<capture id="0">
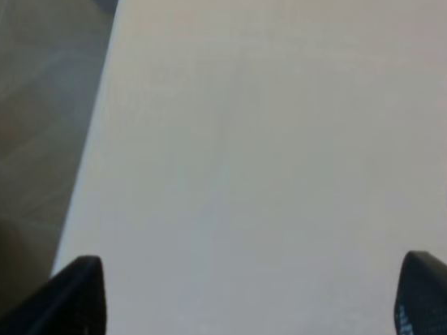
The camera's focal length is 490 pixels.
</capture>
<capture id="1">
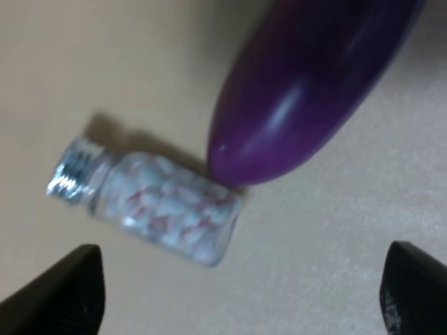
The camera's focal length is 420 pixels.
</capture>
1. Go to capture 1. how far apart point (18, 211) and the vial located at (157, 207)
~91 mm
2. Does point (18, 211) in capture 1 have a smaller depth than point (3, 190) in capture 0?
yes
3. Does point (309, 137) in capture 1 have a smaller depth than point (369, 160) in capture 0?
yes
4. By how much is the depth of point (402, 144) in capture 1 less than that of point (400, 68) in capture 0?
139 mm
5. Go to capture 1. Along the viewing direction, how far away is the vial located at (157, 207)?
~191 mm
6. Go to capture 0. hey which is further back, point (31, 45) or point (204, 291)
point (31, 45)
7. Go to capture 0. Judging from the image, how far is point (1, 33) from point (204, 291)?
~1239 mm
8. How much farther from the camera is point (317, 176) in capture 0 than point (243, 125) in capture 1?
173 mm
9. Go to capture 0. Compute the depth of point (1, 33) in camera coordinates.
~1339 mm
